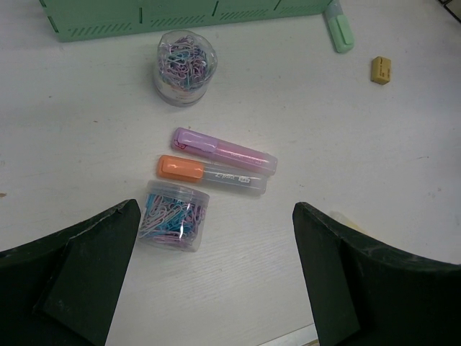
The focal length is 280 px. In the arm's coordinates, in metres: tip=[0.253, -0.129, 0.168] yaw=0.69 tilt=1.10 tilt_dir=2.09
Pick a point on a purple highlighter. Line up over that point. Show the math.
Purple highlighter: pixel (223, 150)
Going straight down, the gripper lands at: (183, 215)
Error right in the picture ~ 0.047 m
Error up in the picture ~ 0.071 m
Picture right, in the arm's axes = (cos(yaw), sin(yaw)) = (cos(0.69), sin(0.69)) = (0.771, 0.637)
Picture up, in the arm's axes = (-sin(yaw), cos(yaw)) = (-0.637, 0.771)
Move = error right * picture right + error up * picture up = 0.047 * (0.771, 0.637) + 0.071 * (-0.637, 0.771) = (-0.009, 0.085) m
Target = tip + move = (0.253, -0.129) + (-0.009, 0.085) = (0.244, -0.044) m
Length of the move = sqrt((-0.009)**2 + 0.085**2) = 0.085 m
Lined up to begin with (within 0.02 m)? 0.085 >= 0.02, so no
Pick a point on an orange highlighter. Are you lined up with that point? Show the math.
Orange highlighter: pixel (212, 173)
Going straight down, the gripper lands at: (183, 215)
Error right in the picture ~ 0.035 m
Error up in the picture ~ 0.046 m
Picture right, in the arm's axes = (cos(yaw), sin(yaw)) = (cos(0.69), sin(0.69)) = (0.771, 0.637)
Picture up, in the arm's axes = (-sin(yaw), cos(yaw)) = (-0.637, 0.771)
Move = error right * picture right + error up * picture up = 0.035 * (0.771, 0.637) + 0.046 * (-0.637, 0.771) = (-0.002, 0.058) m
Target = tip + move = (0.253, -0.129) + (-0.002, 0.058) = (0.251, -0.071) m
Length of the move = sqrt((-0.002)**2 + 0.058**2) = 0.058 m
Lined up (within 0.02 m)? 0.058 >= 0.02, so no
